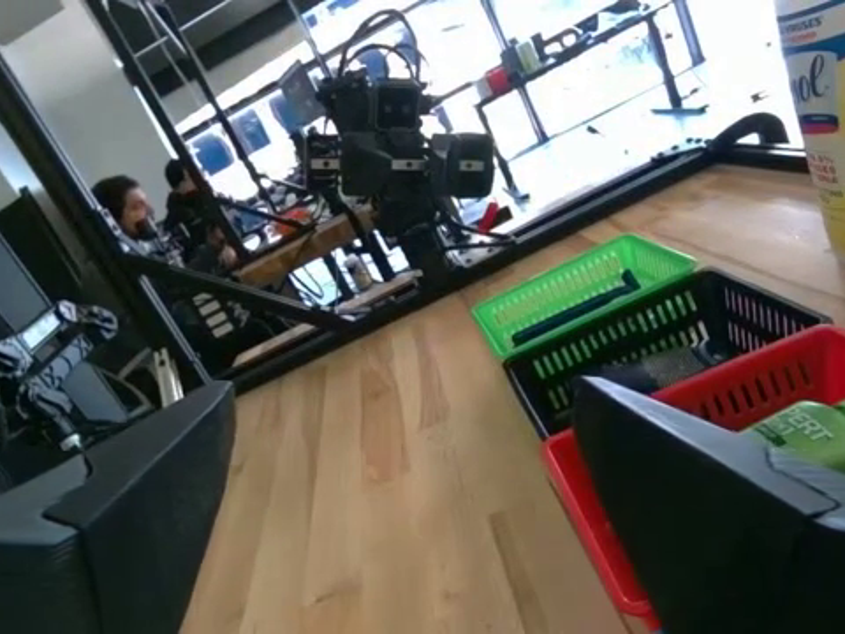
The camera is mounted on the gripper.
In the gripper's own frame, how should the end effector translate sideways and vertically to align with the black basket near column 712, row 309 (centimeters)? right by 22.3 centimeters and down by 7.3 centimeters
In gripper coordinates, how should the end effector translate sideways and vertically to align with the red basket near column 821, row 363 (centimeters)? right by 21.1 centimeters and down by 6.2 centimeters
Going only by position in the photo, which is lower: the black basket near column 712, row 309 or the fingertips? the fingertips
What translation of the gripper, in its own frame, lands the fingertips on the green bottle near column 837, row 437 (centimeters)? right by 18.9 centimeters, down by 7.6 centimeters and forward by 11.1 centimeters
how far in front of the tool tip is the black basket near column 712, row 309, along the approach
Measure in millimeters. 266 millimeters
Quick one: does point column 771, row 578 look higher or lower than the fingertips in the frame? lower
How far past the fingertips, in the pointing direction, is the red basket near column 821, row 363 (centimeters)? 15.5 centimeters
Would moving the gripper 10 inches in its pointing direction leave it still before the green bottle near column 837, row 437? no
